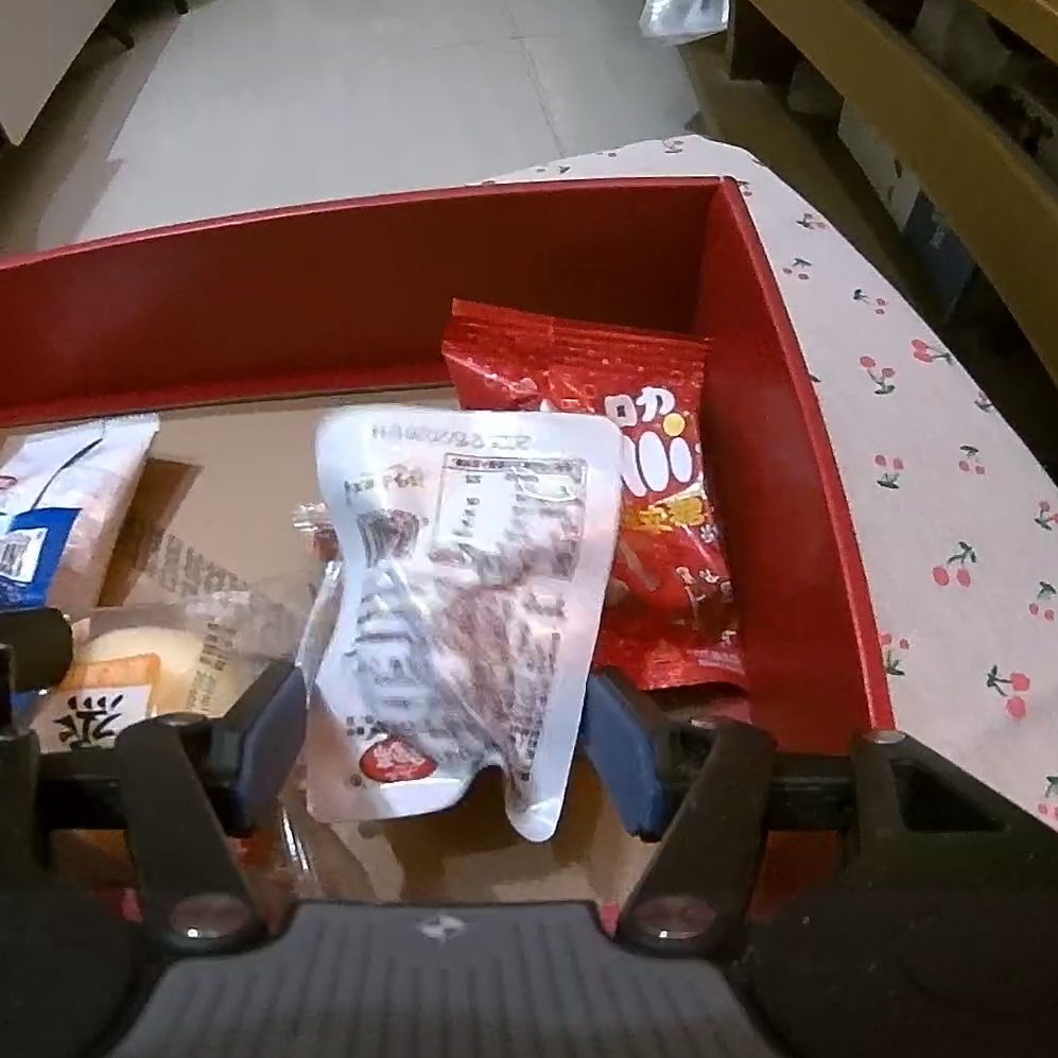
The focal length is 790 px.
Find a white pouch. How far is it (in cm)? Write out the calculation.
Pixel: (465, 600)
Edges: (336, 616), (599, 629)
Apparent size = √((599 - 336)² + (629 - 616)²) = 263 px
True size ≈ 4.9 cm
Distance from the camera = focal length · true size / apparent size = 790 · 4.9 / 263 = 14.7 cm
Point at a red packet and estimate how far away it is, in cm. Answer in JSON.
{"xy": [646, 505], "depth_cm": 19.5}
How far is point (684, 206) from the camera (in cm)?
19.7
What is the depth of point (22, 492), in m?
0.212
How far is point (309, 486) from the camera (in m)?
0.237
